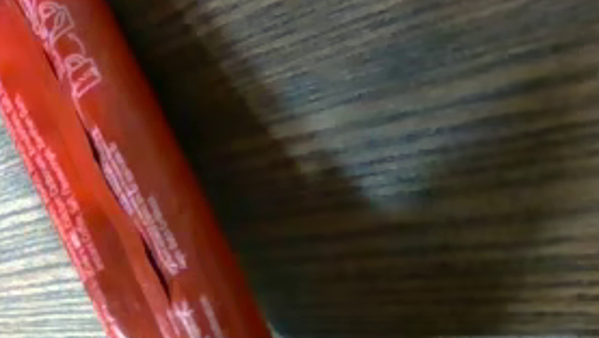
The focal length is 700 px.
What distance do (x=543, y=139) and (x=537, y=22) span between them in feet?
0.038

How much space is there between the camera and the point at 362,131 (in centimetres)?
8.5

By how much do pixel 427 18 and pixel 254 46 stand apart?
0.081 feet

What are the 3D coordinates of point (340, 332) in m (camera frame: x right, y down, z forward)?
(0.006, 0.023, 0.098)

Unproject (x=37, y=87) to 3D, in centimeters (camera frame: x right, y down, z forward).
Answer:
(-3.6, -1.1, 9.9)

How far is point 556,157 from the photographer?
7.1 cm

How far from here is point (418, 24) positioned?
0.251 ft

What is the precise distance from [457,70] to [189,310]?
45mm

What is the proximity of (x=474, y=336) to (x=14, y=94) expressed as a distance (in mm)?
71

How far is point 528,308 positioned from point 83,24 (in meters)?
0.069

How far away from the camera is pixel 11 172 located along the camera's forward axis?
5.51 inches

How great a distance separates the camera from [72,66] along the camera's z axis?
0.316ft

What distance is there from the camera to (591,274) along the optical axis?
0.238 ft

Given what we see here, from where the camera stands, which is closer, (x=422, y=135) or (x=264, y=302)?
(x=422, y=135)

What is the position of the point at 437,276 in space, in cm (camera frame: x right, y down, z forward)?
(1.7, 1.3, 8.5)

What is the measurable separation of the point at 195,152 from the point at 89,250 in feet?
0.070

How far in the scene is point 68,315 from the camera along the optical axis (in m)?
0.146

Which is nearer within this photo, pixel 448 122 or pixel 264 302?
pixel 448 122

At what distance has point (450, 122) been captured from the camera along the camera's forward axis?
0.077 meters

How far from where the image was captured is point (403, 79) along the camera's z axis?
0.080m
